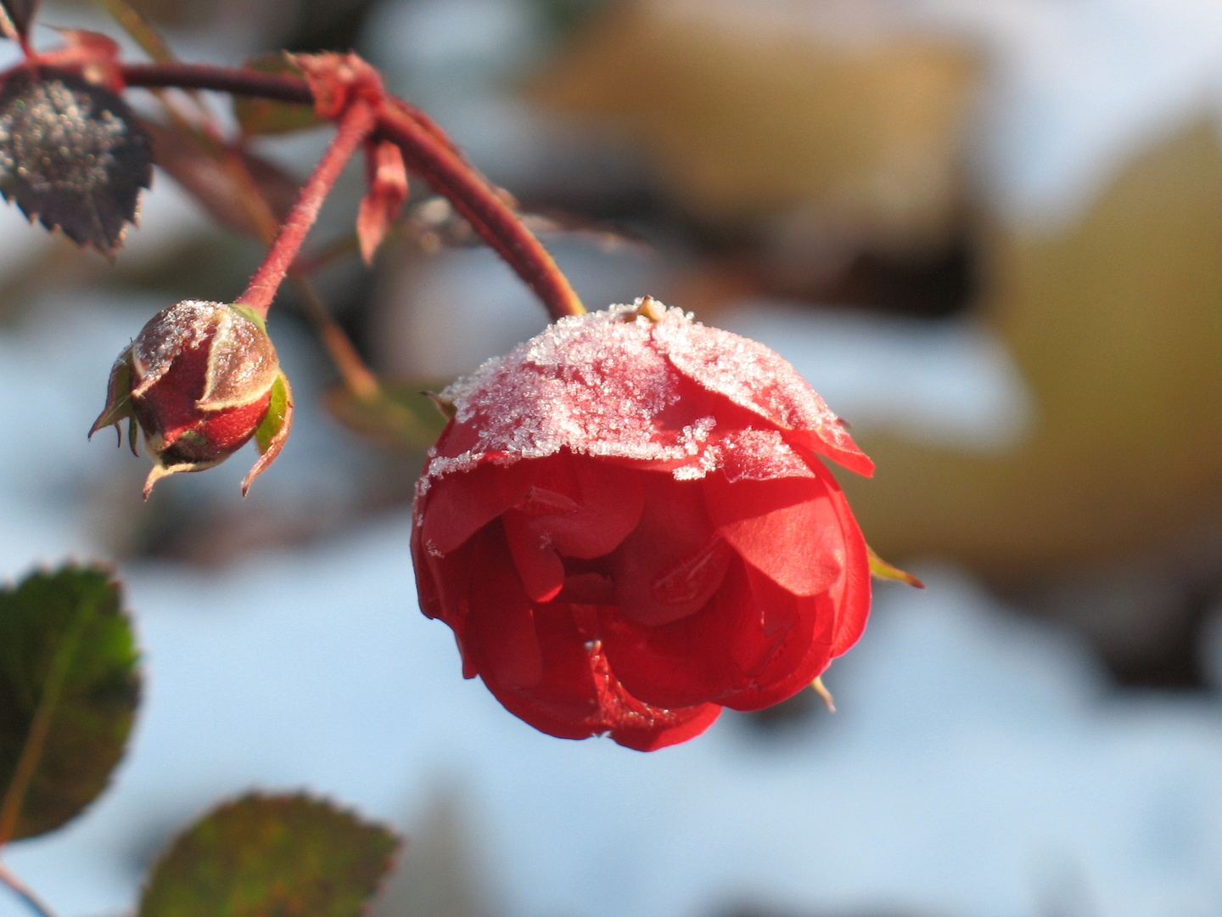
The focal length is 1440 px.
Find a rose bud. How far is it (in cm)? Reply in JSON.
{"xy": [639, 528], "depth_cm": 11.0}
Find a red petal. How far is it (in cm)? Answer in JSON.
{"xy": [759, 386], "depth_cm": 11.3}
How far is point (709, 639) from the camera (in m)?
0.115
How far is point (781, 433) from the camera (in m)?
0.111
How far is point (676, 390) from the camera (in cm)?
11.3
